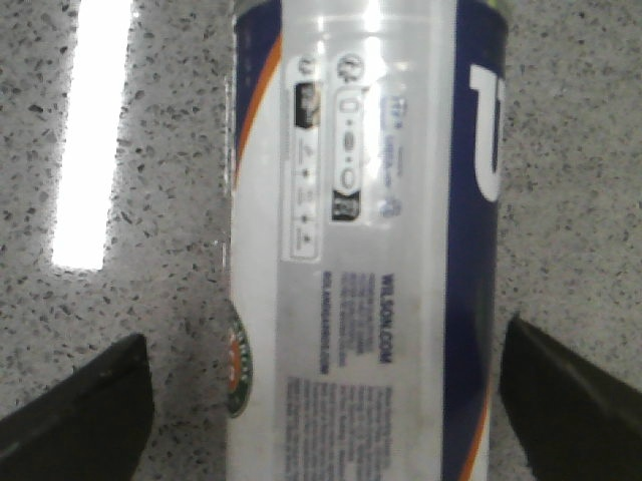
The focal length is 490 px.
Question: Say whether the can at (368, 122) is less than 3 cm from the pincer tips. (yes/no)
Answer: no

